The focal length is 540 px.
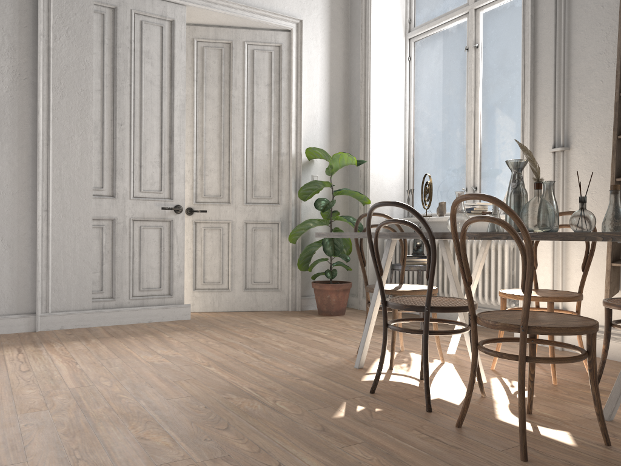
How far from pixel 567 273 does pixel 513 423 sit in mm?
1770

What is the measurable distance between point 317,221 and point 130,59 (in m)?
2.19

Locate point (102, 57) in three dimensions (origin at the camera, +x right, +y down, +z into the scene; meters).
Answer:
(-1.74, -1.50, 4.48)

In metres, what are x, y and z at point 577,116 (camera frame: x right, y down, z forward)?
(1.77, -0.80, 3.57)

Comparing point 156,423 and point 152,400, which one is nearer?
point 156,423

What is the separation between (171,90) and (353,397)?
3.38 meters

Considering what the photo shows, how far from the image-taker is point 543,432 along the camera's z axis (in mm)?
2100

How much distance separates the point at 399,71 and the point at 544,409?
4120 millimetres

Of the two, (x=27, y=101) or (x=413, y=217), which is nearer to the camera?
(x=27, y=101)

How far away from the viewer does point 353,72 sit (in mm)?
5693

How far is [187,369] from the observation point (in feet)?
9.93

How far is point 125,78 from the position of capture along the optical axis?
4.56m

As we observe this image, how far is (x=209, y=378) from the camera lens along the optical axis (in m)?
2.85

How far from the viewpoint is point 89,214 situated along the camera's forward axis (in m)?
4.40

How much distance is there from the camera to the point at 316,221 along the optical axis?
5181 millimetres

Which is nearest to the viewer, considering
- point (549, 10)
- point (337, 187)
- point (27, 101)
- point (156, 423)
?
point (156, 423)

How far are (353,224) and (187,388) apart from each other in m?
2.69

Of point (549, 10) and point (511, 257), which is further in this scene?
point (511, 257)

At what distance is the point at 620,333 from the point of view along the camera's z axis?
3326 mm

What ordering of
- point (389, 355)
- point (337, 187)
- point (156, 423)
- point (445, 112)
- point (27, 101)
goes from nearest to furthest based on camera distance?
point (156, 423), point (389, 355), point (27, 101), point (445, 112), point (337, 187)

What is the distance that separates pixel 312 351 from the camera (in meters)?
3.53

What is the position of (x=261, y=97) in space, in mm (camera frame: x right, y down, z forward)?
(-494, -1400, 5373)

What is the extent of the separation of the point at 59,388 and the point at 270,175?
317 centimetres
